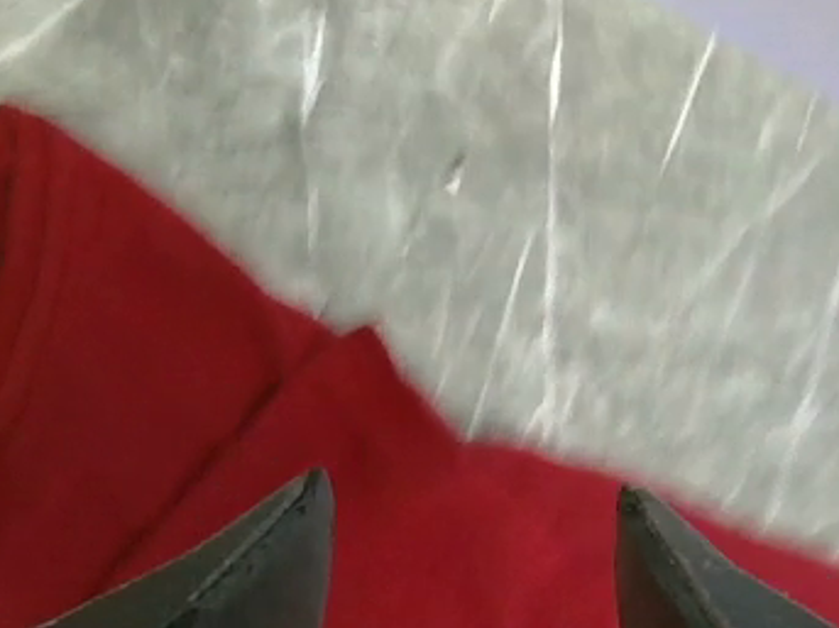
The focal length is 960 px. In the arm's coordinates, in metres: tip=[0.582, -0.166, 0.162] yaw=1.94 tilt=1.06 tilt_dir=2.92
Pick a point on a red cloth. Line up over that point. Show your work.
Red cloth: pixel (11, 384)
Going straight down, the gripper lands at: (127, 428)
Offset right in the picture ≈ -0.028 m
Offset up in the picture ≈ 0.012 m
Picture right, in the arm's axes = (cos(yaw), sin(yaw)) = (cos(1.94), sin(1.94)) = (-0.361, 0.933)
Picture up, in the arm's axes = (-sin(yaw), cos(yaw)) = (-0.933, -0.361)
Move = offset right * picture right + offset up * picture up = -0.028 * (-0.361, 0.933) + 0.012 * (-0.933, -0.361) = (-0.001, -0.030) m
Goal = tip + move = (0.582, -0.166) + (-0.001, -0.030) = (0.581, -0.196) m
Length of the move = sqrt((-0.001)^2 + (-0.030)^2) = 0.030 m
Lined up already (within 0.02 m)? 0.030 >= 0.02, so no
